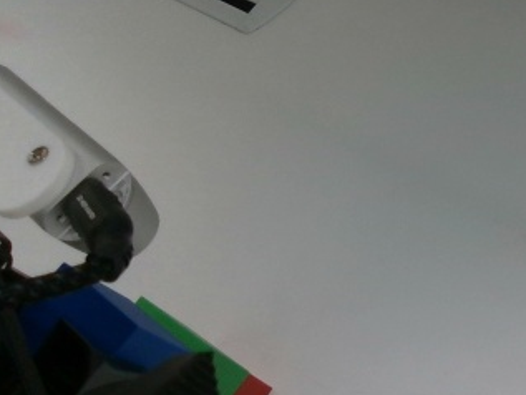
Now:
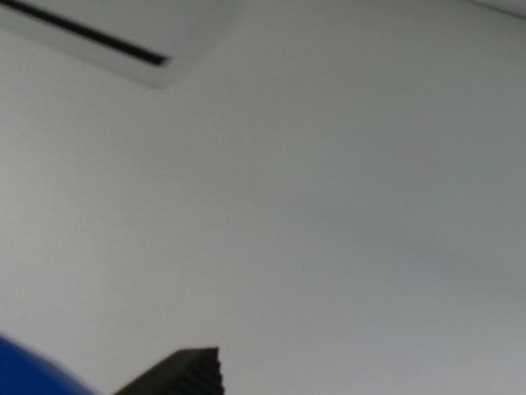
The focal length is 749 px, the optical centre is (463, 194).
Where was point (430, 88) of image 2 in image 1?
[513, 52]
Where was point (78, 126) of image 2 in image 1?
[165, 66]
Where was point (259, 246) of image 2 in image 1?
[335, 198]
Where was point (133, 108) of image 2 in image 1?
[218, 52]
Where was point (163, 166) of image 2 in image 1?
[245, 112]
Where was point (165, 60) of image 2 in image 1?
[250, 6]
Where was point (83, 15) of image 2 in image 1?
out of view
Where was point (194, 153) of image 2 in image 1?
[276, 101]
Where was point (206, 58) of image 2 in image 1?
[291, 7]
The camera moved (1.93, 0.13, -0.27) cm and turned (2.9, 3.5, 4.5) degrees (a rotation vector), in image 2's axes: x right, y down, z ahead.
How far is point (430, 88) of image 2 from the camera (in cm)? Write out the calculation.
In image 1: (513, 52)
Lens distortion: small
Without the rotation = (513, 52) rotated by (-2.9, -3.5, -4.5) degrees = (457, 89)
Shift in x = 457 - 430 = 27 px
Pixels from centre = 457 - 463 = -6 px
Depth = (focal length × move right - pixels from centre × move ahead) / shift = (749 × 1.93 - (-6) × (-0.27)) / 27 = (1445.57 - 1.62) / 27 = 1443.95 / 27 = 53.5 cm
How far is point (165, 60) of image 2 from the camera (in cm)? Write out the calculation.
In image 1: (250, 6)
Lens distortion: small
Without the rotation = (250, 6) rotated by (-2.9, -3.5, -4.5) degrees = (189, 62)
Shift in x = 189 - 165 = 24 px
Pixels from centre = 189 - 463 = -274 px
Depth = (focal length × move right - pixels from centre × move ahead) / shift = (749 × 1.93 - (-274) × (-0.27)) / 24 = (1445.57 - 73.98) / 24 = 1371.59 / 24 = 57.1 cm
